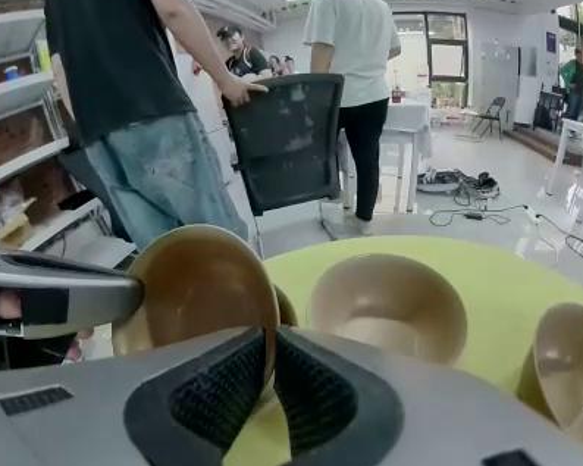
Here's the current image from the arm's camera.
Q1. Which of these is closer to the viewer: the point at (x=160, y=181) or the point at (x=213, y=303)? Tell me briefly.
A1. The point at (x=213, y=303) sits closer.

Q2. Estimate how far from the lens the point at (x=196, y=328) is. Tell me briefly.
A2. The camera is 5.9 inches from the point at (x=196, y=328).

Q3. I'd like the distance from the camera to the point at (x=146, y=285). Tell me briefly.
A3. Depth: 5.5 inches.

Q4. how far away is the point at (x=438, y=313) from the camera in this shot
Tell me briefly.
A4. About 6.2 inches.

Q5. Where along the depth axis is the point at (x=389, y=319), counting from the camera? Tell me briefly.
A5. I'd estimate 7.4 inches.

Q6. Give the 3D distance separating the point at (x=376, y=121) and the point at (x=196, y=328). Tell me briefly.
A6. They're about 50.9 inches apart.

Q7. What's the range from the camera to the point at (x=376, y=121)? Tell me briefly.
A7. Estimated at 43.6 inches.

